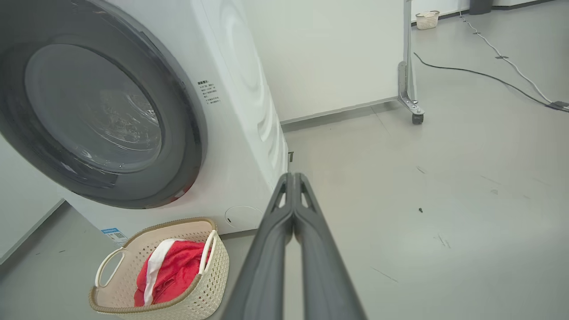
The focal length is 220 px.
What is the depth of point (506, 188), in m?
0.520
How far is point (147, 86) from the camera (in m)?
0.377
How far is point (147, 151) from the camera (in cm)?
51.8
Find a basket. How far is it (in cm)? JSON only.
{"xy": [194, 305], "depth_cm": 45.0}
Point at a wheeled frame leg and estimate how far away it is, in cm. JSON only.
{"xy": [411, 103], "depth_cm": 89.1}
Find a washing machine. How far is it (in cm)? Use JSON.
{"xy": [139, 117], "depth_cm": 46.9}
